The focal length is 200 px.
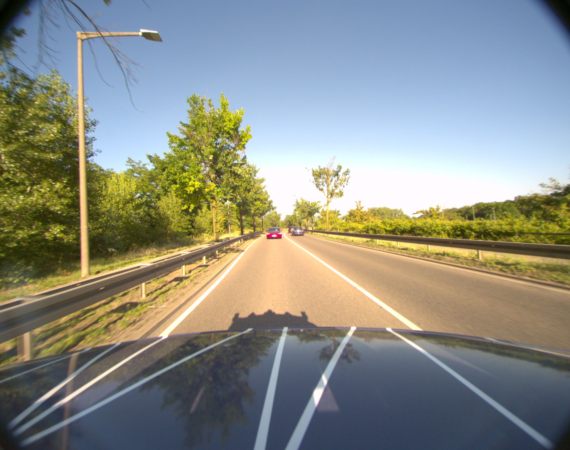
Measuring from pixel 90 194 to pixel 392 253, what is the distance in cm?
1375

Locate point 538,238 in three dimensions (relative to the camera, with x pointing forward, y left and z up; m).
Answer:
(8.81, -11.08, -0.48)

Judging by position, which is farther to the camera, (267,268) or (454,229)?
(454,229)

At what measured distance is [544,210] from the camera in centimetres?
827

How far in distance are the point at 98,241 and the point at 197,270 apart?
25.7ft

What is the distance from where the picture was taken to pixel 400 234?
16.3 meters

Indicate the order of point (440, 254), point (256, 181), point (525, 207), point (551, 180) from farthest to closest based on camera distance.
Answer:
point (256, 181), point (525, 207), point (551, 180), point (440, 254)

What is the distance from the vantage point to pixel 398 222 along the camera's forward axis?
1752cm

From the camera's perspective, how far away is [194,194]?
1255 cm

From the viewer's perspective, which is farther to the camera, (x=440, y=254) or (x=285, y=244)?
(x=285, y=244)

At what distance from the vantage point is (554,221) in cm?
839

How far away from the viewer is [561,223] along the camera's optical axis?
8091 mm

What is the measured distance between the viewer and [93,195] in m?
8.58

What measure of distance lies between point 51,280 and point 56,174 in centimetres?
383

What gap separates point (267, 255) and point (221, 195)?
4.95 meters

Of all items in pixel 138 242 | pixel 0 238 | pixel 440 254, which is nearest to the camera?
pixel 0 238

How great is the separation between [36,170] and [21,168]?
160 cm

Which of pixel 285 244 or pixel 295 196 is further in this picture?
pixel 295 196

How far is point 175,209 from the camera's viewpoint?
2068cm

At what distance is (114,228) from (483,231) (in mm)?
20551

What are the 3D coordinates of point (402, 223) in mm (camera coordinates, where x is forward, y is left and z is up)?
(16735, -9707, 331)

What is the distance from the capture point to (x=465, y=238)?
10964 millimetres

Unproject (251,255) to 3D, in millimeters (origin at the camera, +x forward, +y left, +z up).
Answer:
(11285, 1933, -1609)
